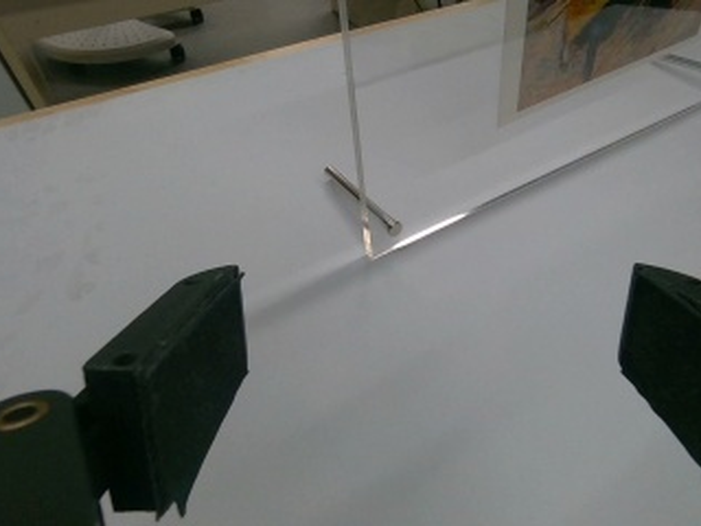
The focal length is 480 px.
Determine the distance from the point at (445, 323) to the point at (380, 272). I need it in cm.
4.3 centimetres
How far into the scene is the point at (193, 31), counting from the camera (cm)?
189.4 centimetres
Would the point at (380, 272) be farther from the viewpoint than the point at (629, 417)? (yes/no)
yes
